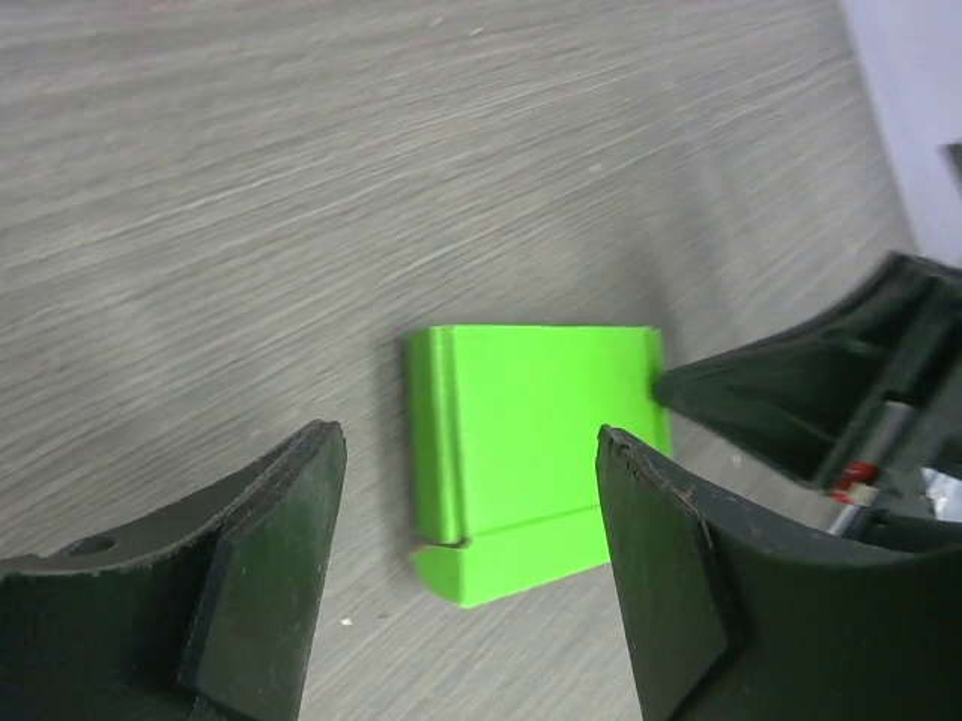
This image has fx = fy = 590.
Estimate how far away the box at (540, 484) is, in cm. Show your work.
True size ≈ 10.4 cm
Edges: (534, 324), (544, 582)
Size in the image = √((544 − 534)² + (582 − 324)²) = 258 px
Distance from the camera = focal length × true size ÷ size in the image = 590 × 10.4 ÷ 258 = 23.8 cm
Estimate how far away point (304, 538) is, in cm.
11.3
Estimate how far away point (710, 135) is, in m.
0.38
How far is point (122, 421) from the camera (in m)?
0.18
